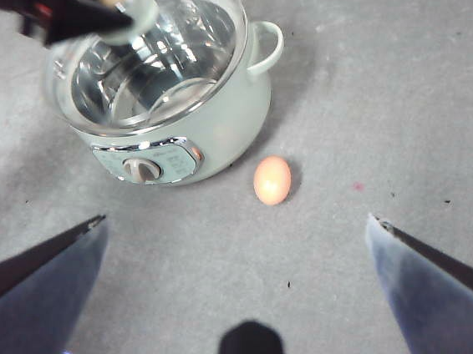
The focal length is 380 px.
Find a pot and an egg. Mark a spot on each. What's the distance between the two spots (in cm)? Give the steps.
Pot: pixel (224, 132), depth ≈ 41.1 cm
Egg: pixel (272, 179), depth ≈ 41.5 cm
Gap in the image plane ≈ 7.5 cm
Depth gap = 41.5 − 41.1 = 0.4 cm
Straight-line distance = √(gap in the image plane² + depth gap²) = √(7.5² + 0.4²) = 7.5 cm
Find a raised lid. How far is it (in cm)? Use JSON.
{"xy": [182, 37], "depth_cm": 49.8}
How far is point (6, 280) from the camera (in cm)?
8.2
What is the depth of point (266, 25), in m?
0.42
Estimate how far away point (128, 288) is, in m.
0.43
